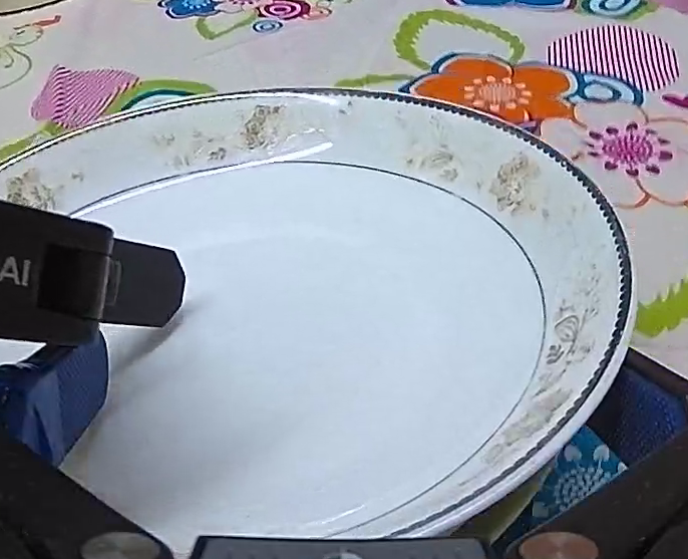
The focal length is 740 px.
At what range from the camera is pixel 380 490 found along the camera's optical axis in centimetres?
12.3

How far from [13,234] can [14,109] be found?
0.26m

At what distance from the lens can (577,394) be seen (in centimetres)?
11.0

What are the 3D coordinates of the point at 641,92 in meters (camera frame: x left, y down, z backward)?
(-0.128, -0.077, -0.297)

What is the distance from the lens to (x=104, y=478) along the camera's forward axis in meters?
0.14

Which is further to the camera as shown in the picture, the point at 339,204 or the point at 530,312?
the point at 339,204

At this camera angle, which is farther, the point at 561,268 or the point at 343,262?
the point at 343,262

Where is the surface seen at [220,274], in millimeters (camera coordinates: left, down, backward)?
(29, -1, -174)

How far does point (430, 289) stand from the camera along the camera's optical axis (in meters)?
0.16

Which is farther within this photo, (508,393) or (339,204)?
(339,204)

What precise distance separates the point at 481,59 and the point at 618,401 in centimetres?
24.5

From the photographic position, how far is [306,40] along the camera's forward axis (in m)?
0.35

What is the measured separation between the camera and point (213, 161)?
0.667 feet

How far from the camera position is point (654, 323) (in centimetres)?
20.2

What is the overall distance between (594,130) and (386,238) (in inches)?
5.62

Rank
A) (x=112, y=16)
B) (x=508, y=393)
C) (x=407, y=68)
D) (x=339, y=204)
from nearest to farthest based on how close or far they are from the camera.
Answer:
(x=508, y=393)
(x=339, y=204)
(x=407, y=68)
(x=112, y=16)

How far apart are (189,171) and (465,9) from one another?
0.23 meters

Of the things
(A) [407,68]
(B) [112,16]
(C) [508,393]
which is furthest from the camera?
(B) [112,16]

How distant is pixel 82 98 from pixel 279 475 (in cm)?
24.6

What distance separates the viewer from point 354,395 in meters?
0.14

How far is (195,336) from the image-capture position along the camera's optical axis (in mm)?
161

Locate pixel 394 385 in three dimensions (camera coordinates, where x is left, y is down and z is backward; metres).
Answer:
(-0.010, 0.020, -0.143)

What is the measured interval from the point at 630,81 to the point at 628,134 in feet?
0.15
